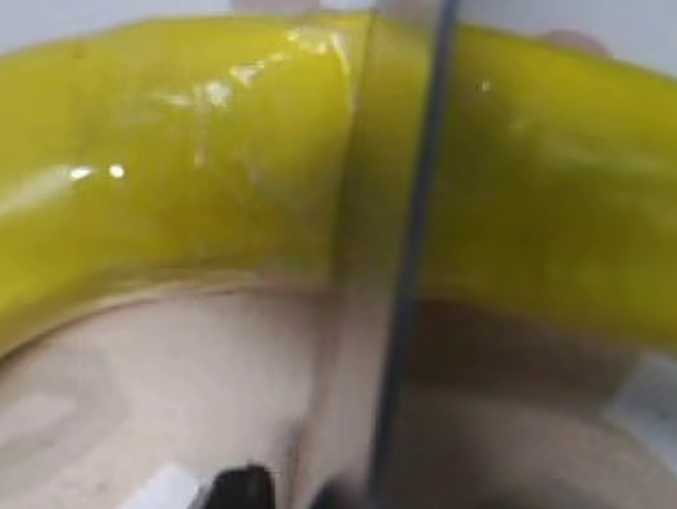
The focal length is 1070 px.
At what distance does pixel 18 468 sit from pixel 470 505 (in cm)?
6.2

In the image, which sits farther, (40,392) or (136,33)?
(40,392)

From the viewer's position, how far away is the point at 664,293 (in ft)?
0.39

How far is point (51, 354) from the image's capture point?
5.83 inches

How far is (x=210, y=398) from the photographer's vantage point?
147 mm

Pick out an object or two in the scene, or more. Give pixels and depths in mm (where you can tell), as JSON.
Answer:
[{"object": "blade", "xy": [413, 149]}, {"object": "banana", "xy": [1, 237], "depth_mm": 119}]

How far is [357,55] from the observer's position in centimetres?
12.2

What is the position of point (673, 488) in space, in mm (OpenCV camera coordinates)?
(42, 29, 137)

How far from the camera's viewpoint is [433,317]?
0.15 metres

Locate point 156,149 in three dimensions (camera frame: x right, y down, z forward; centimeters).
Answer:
(-2.0, -1.2, 11.9)

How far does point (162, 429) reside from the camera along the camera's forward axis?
0.15 meters

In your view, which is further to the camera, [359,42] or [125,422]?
[125,422]

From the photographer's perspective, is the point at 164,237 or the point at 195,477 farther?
the point at 195,477

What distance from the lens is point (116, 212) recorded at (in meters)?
0.12

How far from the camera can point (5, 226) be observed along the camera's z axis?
119mm

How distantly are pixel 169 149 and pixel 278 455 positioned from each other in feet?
0.16

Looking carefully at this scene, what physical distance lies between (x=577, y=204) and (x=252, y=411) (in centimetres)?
5.4

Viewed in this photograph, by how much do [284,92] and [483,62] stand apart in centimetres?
2.3
